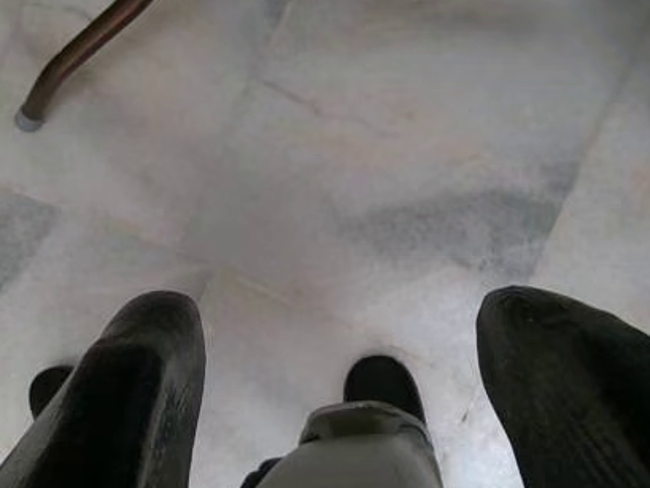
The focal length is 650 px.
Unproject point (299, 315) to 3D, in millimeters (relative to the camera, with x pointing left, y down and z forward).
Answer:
(26, 71, 629)

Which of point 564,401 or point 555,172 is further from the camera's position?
point 555,172

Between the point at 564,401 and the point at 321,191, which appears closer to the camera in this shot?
the point at 564,401

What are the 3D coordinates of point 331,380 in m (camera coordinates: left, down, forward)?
(-0.005, 0.133, 0.617)

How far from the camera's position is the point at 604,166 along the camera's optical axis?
25.02 inches

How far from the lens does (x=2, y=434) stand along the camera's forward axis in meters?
0.627

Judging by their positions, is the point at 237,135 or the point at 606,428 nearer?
the point at 606,428

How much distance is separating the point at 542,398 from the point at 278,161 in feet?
1.921

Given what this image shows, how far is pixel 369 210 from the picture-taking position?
64.0 centimetres

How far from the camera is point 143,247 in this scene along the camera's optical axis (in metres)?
0.650

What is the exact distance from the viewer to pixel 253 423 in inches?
24.19

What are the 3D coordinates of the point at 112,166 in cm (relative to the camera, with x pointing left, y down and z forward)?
(22.8, -8.4, 66.5)

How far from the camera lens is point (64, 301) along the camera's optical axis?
64.6cm

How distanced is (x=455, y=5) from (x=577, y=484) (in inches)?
25.88

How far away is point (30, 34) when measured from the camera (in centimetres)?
70.2

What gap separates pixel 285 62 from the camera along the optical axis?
66.7 centimetres

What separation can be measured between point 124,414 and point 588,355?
0.052 metres

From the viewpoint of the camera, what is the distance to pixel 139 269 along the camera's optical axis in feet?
2.121

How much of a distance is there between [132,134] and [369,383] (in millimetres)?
357

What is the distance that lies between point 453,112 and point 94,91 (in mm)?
380

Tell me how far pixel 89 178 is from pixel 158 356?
643 mm
